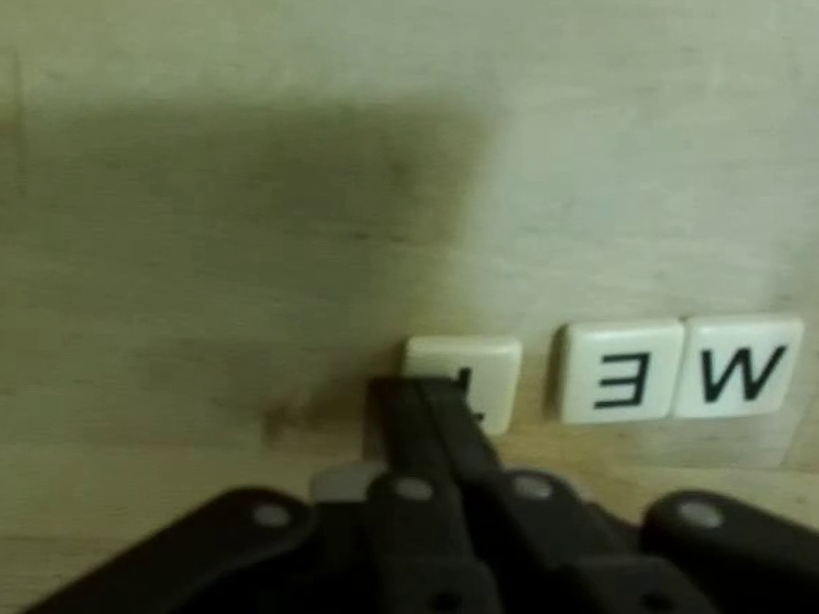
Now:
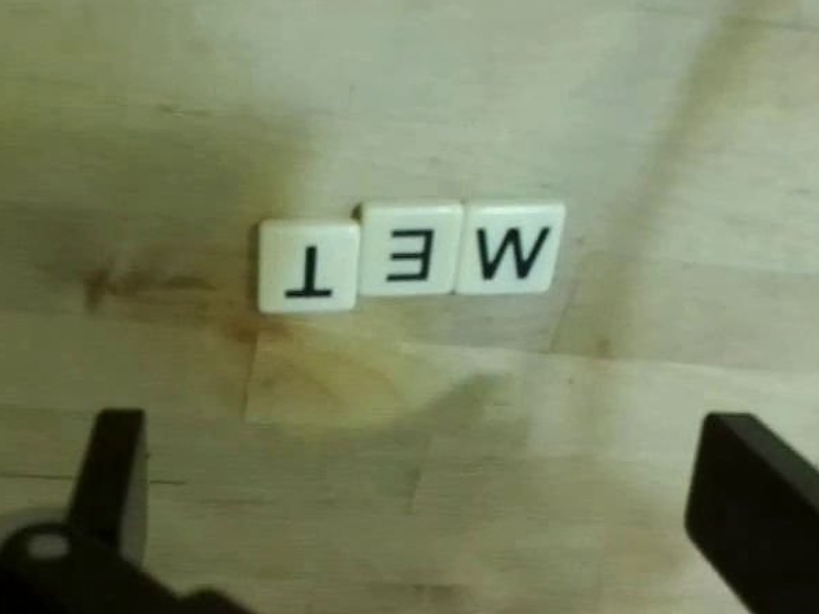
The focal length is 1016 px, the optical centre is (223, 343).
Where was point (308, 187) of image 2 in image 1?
[512, 311]
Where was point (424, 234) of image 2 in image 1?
[639, 358]
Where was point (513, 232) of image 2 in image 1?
[743, 352]
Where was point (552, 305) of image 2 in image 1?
[784, 423]
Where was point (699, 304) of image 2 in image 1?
out of view
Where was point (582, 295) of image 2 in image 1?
out of view
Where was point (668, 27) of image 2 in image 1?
out of view
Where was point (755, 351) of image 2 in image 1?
out of view
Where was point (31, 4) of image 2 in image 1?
[214, 135]
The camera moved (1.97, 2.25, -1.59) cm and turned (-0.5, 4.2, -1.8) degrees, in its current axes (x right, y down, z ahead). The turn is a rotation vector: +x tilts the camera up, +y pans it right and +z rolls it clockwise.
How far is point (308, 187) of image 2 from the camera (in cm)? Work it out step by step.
In image 1: (512, 311)
Lens distortion: small
With the camera's turn undone = (512, 311) rotated by (0.5, -4.2, 1.8) degrees = (434, 311)
Shift in x = 434 - 308 = 126 px
Pixels from centre = 434 - 223 = 211 px
Depth = (focal length * move right - pixels from centre * move ahead) / shift = (1016 * 1.97 - 211 * (-1.59)) / 126 = (2001.52 - (-335.49)) / 126 = 2337.01 / 126 = 18.5 cm
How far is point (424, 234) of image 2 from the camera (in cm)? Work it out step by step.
In image 1: (639, 358)
Lens distortion: small
With the camera's turn undone = (639, 358) rotated by (0.5, -4.2, 1.8) degrees = (554, 360)
Shift in x = 554 - 424 = 130 px
Pixels from centre = 554 - 223 = 331 px
Depth = (focal length * move right - pixels from centre * move ahead) / shift = (1016 * 1.97 - 331 * (-1.59)) / 130 = (2001.52 - (-526.29)) / 130 = 2527.81 / 130 = 19.4 cm
